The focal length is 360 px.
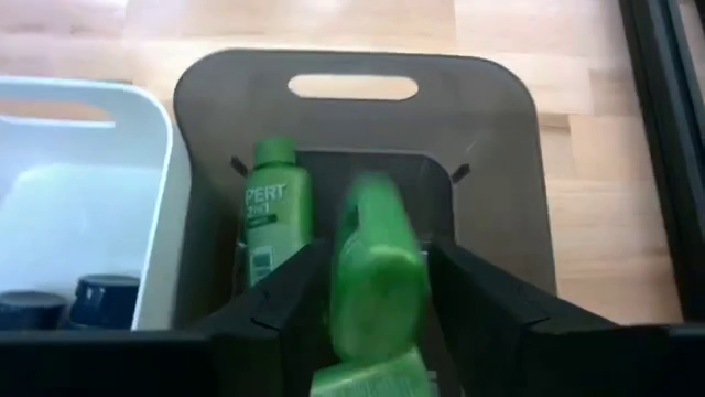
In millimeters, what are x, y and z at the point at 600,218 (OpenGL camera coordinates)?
(147, -12, -210)

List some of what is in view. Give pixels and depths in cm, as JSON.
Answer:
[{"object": "bright green bottle", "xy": [375, 270], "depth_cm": 8.9}]

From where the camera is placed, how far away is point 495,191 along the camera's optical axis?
0.204 m

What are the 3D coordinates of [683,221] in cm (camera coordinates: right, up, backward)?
(19.0, -1.3, -20.3)

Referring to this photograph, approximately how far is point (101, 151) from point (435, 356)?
20.6 cm

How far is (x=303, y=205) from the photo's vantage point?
0.577 feet

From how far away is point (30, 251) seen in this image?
0.641ft

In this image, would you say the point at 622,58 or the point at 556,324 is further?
the point at 622,58

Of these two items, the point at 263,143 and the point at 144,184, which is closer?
the point at 263,143

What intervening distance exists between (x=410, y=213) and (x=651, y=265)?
0.142 meters

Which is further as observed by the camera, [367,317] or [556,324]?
[367,317]

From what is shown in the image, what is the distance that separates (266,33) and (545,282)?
22.9 cm

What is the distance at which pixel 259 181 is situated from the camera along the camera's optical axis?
0.178 m

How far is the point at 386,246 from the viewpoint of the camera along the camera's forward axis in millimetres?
91

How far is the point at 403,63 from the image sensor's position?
0.505 ft

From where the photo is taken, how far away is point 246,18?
241mm

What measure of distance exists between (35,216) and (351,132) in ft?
0.604

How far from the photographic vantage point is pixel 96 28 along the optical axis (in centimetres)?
23.6
